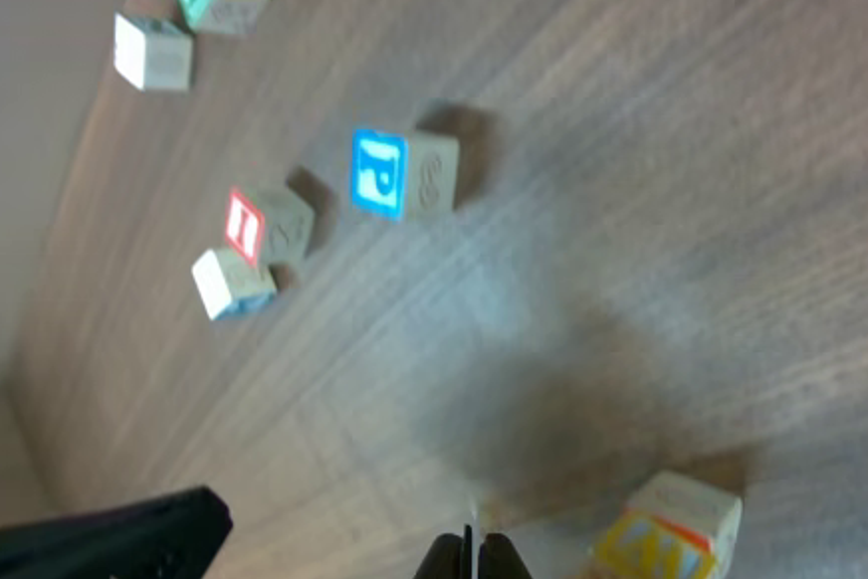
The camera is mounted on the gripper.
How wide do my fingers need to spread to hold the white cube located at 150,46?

4.3 cm

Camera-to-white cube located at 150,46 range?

35.1 cm

